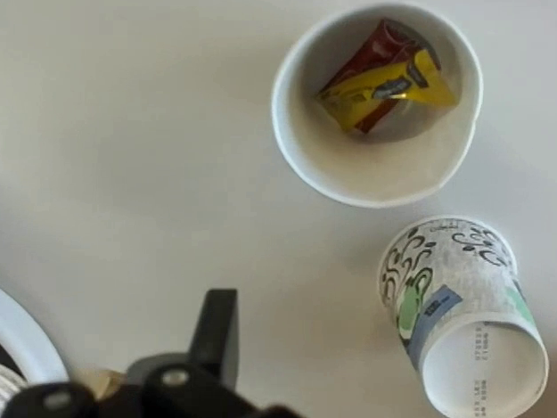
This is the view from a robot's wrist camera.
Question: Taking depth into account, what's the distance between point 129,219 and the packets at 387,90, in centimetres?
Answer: 19.3 centimetres

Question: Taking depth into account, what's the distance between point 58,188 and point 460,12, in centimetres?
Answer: 26.4 centimetres

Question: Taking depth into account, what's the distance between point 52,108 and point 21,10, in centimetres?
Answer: 5.7 centimetres

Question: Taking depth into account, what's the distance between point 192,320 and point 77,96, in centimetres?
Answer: 16.0 centimetres

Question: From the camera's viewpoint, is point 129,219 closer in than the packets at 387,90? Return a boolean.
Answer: false

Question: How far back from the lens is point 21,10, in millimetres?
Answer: 389 millimetres

